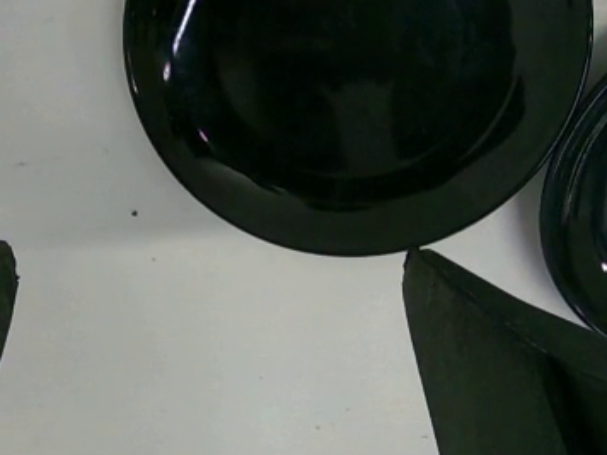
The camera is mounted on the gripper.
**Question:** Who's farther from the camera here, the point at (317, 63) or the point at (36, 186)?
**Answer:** point at (36, 186)

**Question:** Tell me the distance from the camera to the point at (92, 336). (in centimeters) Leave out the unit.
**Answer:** 30.9

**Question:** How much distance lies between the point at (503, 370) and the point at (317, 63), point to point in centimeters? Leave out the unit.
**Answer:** 15.8

